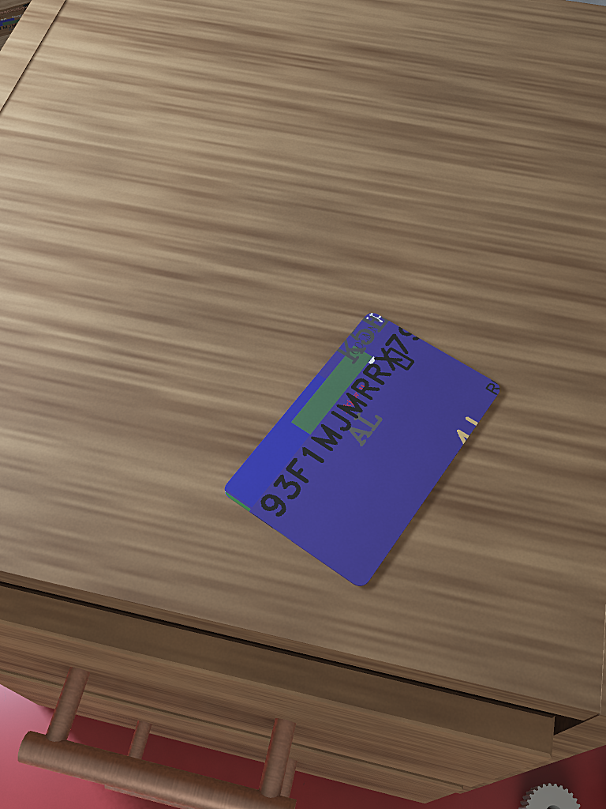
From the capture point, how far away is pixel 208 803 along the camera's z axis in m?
0.282

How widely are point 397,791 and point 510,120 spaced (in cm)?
35.1

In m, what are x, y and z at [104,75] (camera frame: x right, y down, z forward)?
(-0.086, -0.142, 0.349)

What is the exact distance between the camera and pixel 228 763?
19.71 inches

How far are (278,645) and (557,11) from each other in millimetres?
309

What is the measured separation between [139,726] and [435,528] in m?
0.260

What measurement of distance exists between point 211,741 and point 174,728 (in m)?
0.027

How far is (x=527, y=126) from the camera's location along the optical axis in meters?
0.335

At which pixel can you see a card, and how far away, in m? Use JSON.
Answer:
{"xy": [363, 446], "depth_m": 0.263}

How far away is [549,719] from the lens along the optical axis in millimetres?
240

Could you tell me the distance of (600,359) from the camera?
280 mm

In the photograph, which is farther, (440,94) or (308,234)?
(440,94)

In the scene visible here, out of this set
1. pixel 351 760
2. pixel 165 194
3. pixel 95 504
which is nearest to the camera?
pixel 95 504

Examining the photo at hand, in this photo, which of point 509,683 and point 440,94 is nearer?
point 509,683

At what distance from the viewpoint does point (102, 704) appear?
0.403m

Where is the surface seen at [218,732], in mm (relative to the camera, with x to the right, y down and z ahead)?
(-41, 160, 394)

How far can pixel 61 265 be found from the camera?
299mm

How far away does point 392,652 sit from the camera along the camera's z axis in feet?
0.761
